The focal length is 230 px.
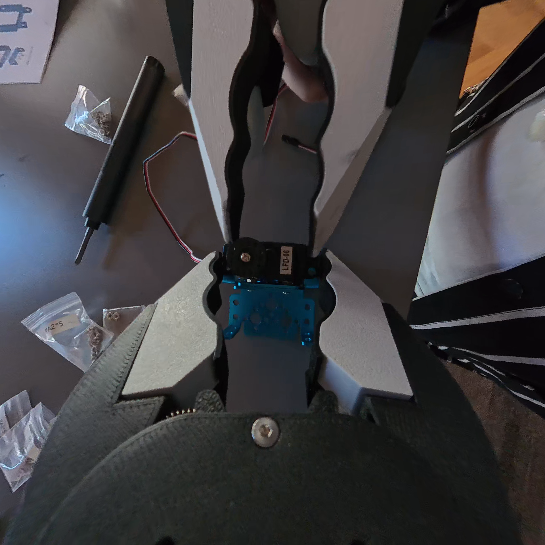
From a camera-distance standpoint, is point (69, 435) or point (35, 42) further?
point (35, 42)

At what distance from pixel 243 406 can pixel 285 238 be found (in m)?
0.12

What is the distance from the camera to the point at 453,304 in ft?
0.68

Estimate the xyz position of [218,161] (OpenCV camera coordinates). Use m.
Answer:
(-0.024, -0.050, 0.102)

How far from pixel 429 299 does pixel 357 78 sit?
0.745 ft

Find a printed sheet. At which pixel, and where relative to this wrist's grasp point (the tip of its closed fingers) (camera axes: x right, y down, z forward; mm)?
(23,41), offset (-272, -239, 98)

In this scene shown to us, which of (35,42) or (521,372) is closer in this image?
(521,372)

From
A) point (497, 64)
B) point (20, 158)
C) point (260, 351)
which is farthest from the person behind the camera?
point (497, 64)

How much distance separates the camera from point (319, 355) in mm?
71

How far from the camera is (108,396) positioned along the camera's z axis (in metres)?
0.06

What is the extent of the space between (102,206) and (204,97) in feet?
0.49

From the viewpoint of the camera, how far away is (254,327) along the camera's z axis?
15.4 centimetres

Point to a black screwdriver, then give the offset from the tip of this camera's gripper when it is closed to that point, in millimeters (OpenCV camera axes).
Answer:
(118, 156), offset (-131, -85, 42)

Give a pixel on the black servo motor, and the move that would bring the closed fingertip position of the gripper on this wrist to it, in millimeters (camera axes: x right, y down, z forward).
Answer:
(262,261), offset (-4, 9, -35)

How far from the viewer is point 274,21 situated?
0.374 feet

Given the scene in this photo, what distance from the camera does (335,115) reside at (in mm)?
85

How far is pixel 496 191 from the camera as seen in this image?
153 millimetres

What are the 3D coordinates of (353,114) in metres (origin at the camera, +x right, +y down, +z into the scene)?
(0.030, -0.058, 0.084)

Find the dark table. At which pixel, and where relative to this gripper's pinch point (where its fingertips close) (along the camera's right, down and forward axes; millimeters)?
(44, 206), offset (-214, -48, 63)

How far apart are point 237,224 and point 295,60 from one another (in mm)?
96

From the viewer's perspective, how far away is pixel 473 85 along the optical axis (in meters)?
1.10
